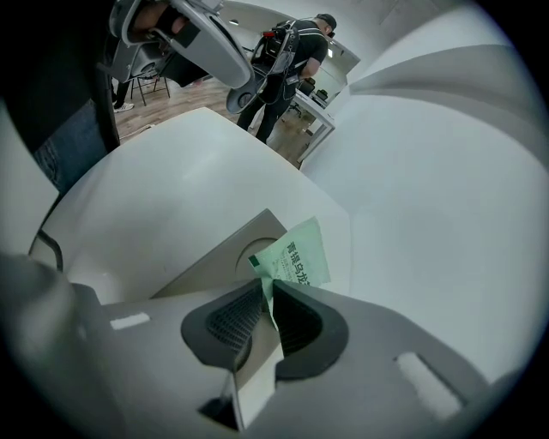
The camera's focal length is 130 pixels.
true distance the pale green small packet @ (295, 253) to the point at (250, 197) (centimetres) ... 16
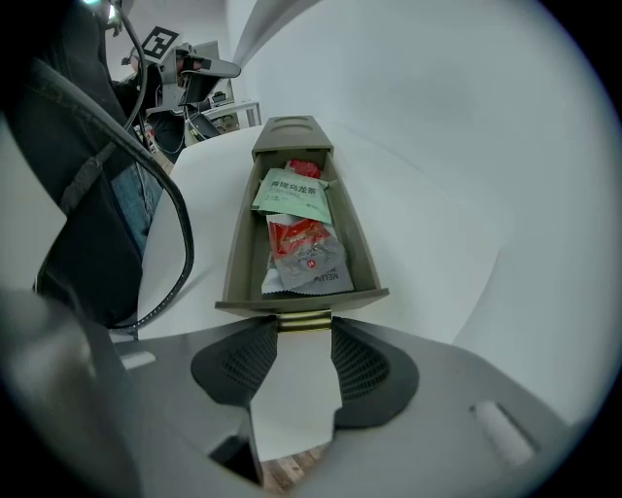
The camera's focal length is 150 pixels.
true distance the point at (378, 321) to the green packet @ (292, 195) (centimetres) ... 17
